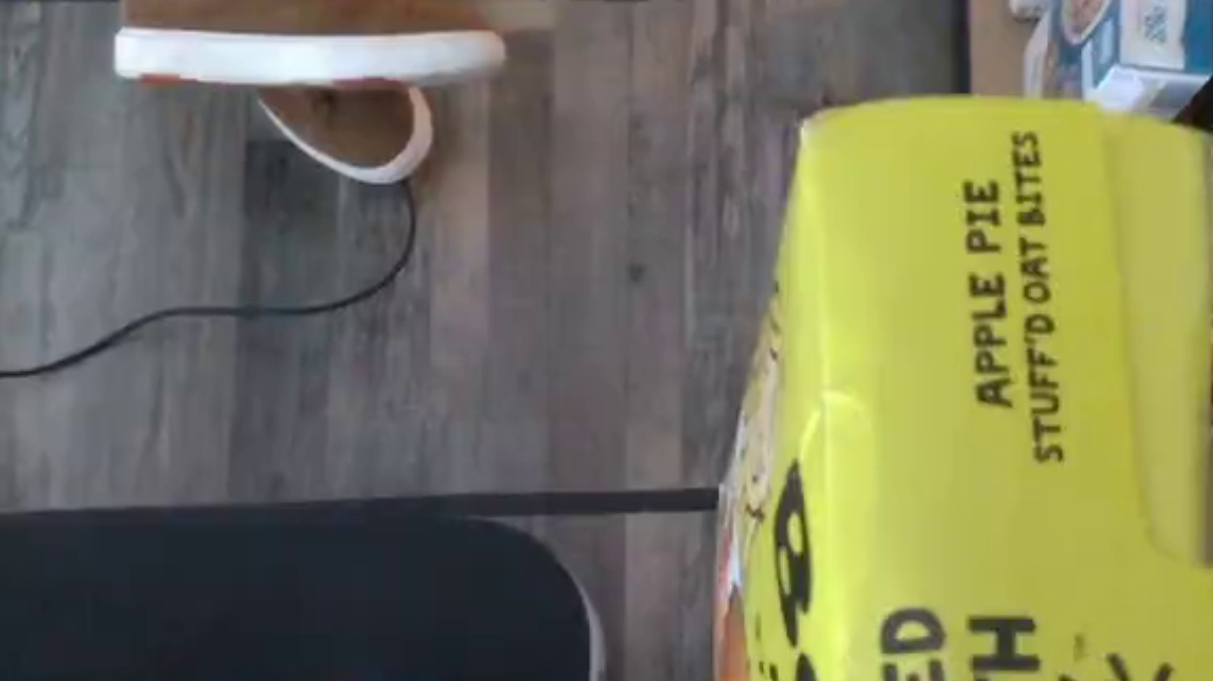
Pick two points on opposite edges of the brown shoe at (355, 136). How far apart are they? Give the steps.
Physical span ≈ 12.1 cm
Edge pixels: (287, 137), (432, 135)
Span in pixels = √((432 - 287)² + (137 - 135)²) = 145 px
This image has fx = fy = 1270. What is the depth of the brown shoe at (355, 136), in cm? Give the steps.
Distance from the camera = focal length × physical span / span in pixels = 1270 × 12.1 / 145 = 106.0 cm
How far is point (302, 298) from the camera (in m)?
1.093
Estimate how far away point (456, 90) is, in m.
1.132
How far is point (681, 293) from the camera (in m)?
1.089
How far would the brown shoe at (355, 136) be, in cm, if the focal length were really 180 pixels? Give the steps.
Distance from the camera = focal length × physical span / span in pixels = 180 × 12.1 / 145 = 15.0 cm
